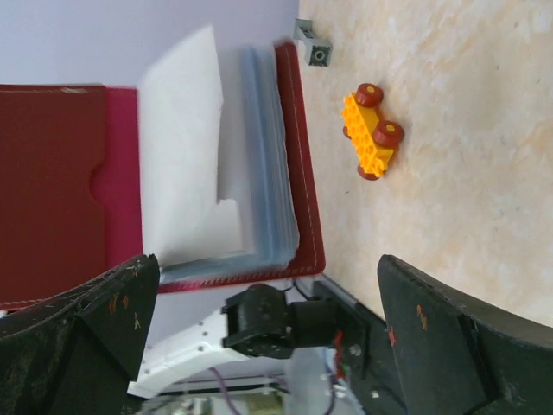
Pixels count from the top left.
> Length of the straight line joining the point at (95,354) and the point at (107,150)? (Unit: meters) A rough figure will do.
roughly 0.11 meters
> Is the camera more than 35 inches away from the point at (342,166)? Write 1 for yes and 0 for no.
0
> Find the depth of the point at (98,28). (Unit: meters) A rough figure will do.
0.70 meters, roughly.
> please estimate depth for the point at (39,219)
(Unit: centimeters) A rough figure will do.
I'd say 17 centimeters.
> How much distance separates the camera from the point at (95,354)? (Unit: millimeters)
It's roughly 95 millimeters from the lens.
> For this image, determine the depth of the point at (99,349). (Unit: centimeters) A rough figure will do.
Depth: 10 centimeters.
